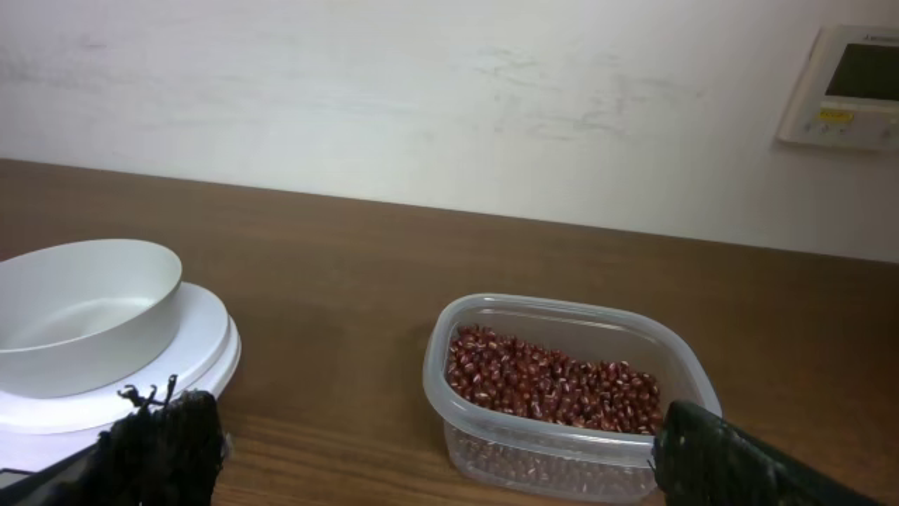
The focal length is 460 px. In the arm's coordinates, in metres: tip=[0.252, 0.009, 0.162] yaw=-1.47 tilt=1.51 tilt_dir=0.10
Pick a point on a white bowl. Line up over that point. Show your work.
White bowl: pixel (89, 316)
Where the gripper would land: below the image
Error right in the image ≈ -0.243 m
Error up in the image ≈ 0.188 m
Image right, in the arm's axes = (cos(yaw), sin(yaw)) = (cos(-1.47), sin(-1.47)) = (0.101, -0.995)
Image up, in the arm's axes = (-sin(yaw), cos(yaw)) = (0.995, 0.101)
Move = error right × image right + error up × image up = -0.243 × (0.101, -0.995) + 0.188 × (0.995, 0.101) = (0.163, 0.261) m
Target = tip + move = (0.252, 0.009) + (0.163, 0.261) = (0.415, 0.270) m
Distance to move = √(0.163² + 0.261²) = 0.308 m
Lined up to begin with (within 0.02 m)? 0.308 ≥ 0.02, so no
